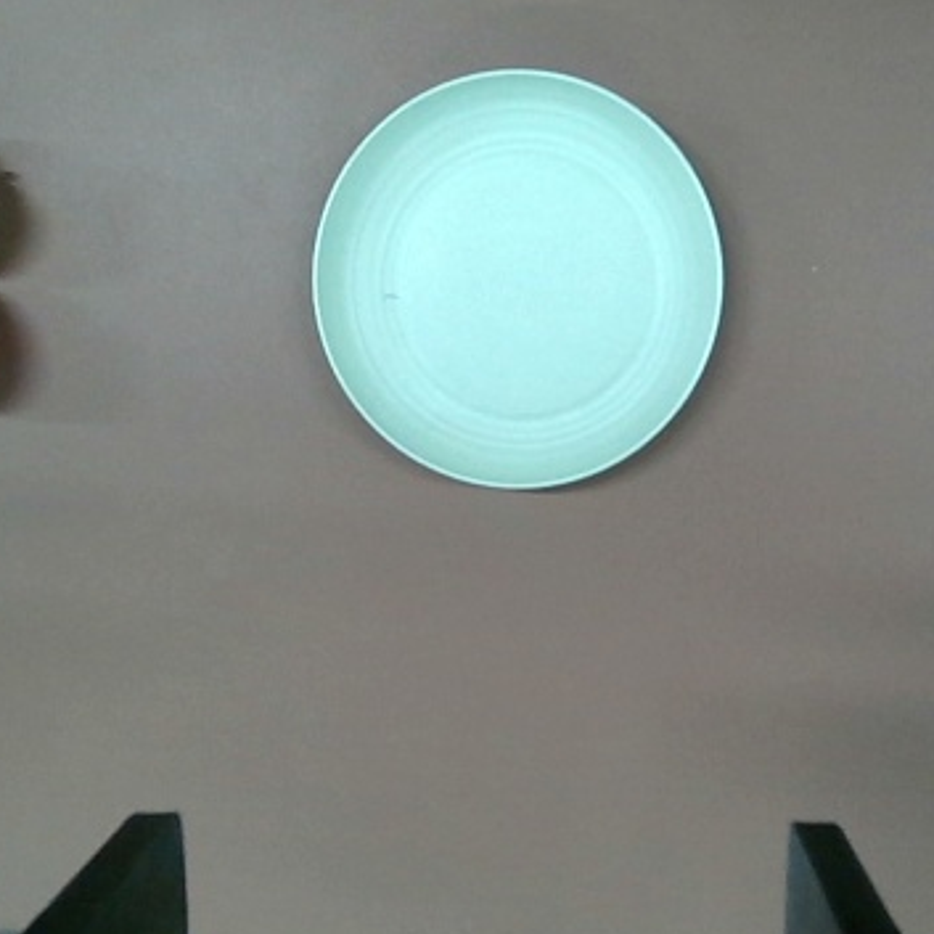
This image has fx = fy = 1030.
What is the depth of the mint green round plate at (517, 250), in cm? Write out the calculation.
Real size ~ 22.8 cm
Opposite edges: (503, 484), (533, 73)
Size in the image = sqrt((533 - 503)**2 + (484 - 73)**2) = 412 px
Depth = focal length * real size / size in the image = 1030 * 22.8 / 412 = 57.0 cm
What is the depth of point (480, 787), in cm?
63.1
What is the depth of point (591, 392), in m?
0.586
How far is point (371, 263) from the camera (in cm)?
58.0
